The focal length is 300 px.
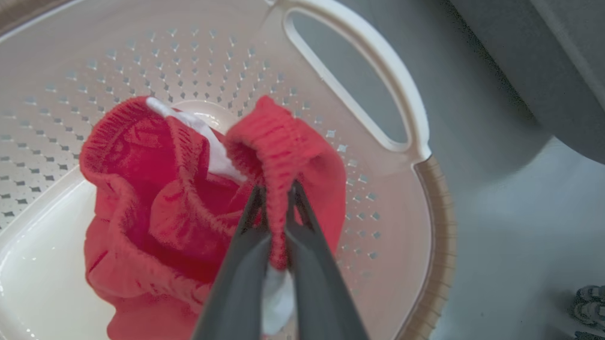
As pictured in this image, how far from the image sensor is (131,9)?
0.489 feet

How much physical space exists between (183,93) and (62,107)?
0.084 metres

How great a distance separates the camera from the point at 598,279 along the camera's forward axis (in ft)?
1.330

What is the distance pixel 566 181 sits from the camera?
16.16 inches

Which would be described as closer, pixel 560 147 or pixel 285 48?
pixel 285 48

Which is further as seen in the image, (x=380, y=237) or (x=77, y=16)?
(x=380, y=237)

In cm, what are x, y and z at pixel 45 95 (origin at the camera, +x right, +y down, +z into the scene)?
(-14.9, -4.3, 15.7)

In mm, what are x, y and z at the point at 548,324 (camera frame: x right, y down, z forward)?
(306, 192, 366)

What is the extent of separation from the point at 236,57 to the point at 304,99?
0.054 meters

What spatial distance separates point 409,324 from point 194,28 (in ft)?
0.655

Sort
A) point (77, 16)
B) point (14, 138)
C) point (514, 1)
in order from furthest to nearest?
point (514, 1), point (14, 138), point (77, 16)

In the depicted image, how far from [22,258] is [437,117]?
1.445 ft

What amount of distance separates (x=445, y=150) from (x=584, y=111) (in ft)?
0.429

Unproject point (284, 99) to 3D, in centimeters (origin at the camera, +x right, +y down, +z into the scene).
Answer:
(-1.2, -4.8, 19.8)

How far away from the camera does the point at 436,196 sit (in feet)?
0.494

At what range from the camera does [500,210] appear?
37.4 cm

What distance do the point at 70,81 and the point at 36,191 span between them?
4.17 inches

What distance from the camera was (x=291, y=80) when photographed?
0.182 metres

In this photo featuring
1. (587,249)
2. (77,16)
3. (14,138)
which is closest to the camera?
(77,16)

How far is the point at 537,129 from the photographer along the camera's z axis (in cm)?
40.3

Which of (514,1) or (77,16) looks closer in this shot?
(77,16)

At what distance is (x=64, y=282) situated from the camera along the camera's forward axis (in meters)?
0.223

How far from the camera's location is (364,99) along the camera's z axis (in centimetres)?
34.4
